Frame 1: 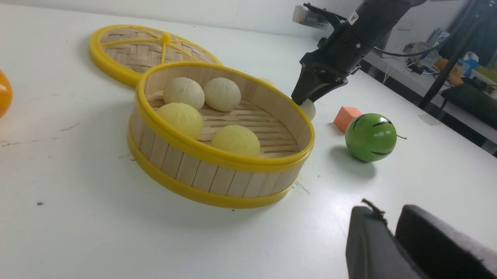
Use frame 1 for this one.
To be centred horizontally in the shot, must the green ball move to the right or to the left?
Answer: left
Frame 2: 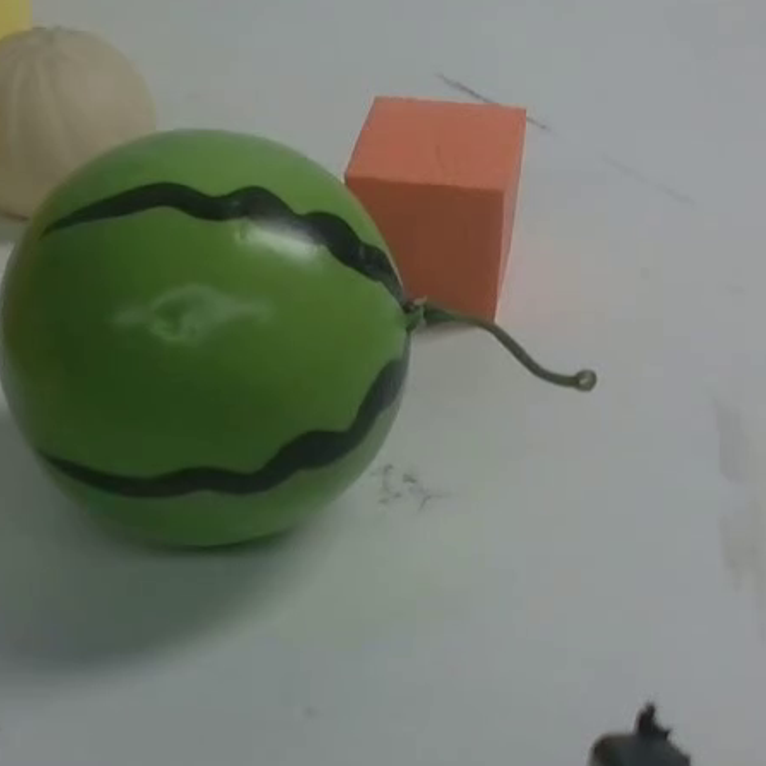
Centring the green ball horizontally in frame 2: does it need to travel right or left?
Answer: right
